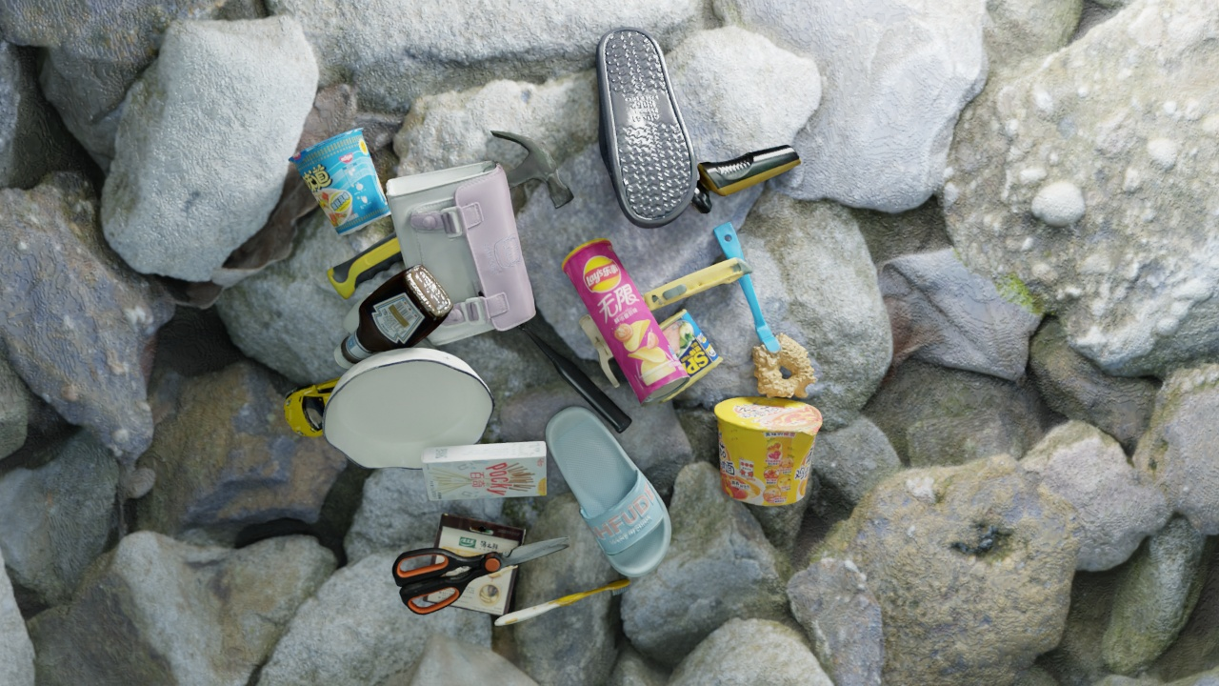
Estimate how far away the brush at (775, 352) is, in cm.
115.5
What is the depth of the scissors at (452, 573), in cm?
112.2
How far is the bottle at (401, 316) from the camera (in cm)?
105.5
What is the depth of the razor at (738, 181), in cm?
113.5
